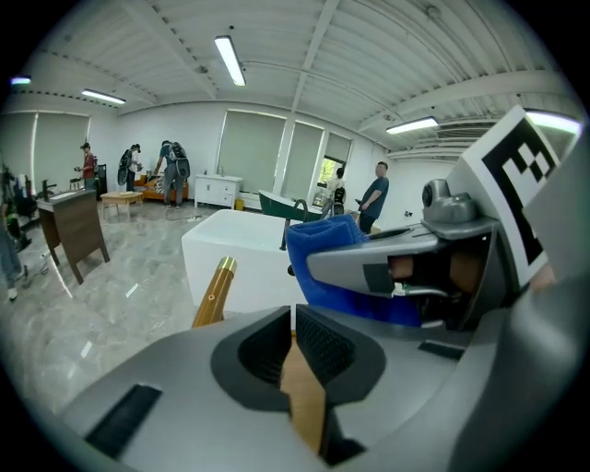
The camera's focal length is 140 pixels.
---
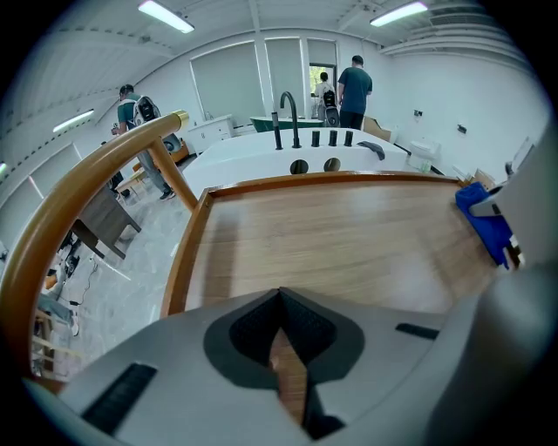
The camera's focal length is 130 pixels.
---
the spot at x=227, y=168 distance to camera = 0.69 meters
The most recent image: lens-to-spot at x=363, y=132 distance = 0.98 meters
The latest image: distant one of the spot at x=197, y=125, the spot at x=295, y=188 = the spot at x=197, y=125
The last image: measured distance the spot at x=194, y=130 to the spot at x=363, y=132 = 3.27 meters
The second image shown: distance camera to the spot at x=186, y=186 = 0.16 meters
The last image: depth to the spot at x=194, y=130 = 2.32 meters
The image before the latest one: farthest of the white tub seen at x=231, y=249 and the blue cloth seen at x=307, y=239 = the white tub
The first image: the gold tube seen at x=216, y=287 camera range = 0.16 meters
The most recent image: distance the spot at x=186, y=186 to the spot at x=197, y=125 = 3.45 meters
